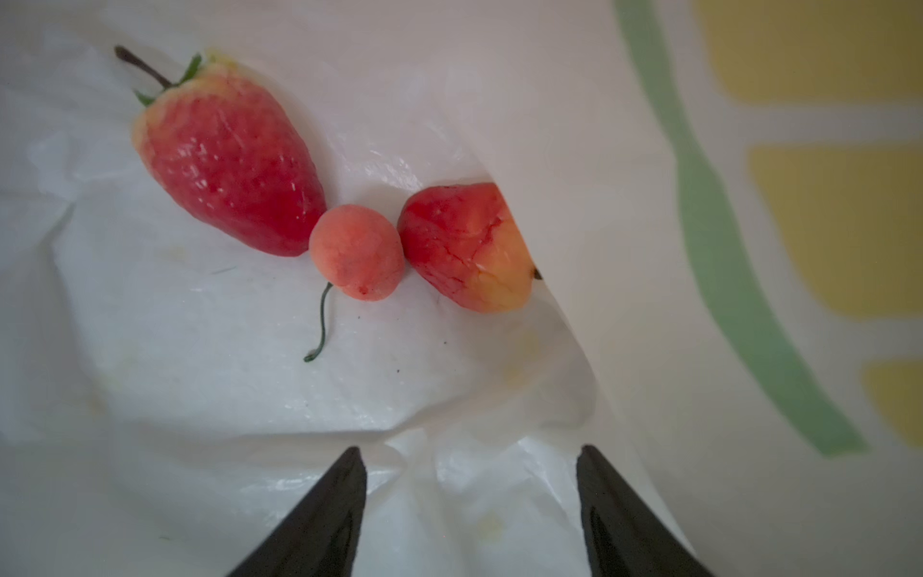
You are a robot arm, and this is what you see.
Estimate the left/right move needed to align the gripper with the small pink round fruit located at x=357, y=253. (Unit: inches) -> Left by 1.7 in
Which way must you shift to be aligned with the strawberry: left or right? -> Left
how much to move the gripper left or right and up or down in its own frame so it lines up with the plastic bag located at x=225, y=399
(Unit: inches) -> Left by 4.2 in / down by 0.8 in
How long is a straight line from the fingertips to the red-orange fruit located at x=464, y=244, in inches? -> 3.2 in
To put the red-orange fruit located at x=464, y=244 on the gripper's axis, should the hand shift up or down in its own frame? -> Up
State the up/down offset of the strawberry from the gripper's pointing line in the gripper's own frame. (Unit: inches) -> Up by 2.7 in
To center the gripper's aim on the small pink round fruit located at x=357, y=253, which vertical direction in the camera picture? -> Up
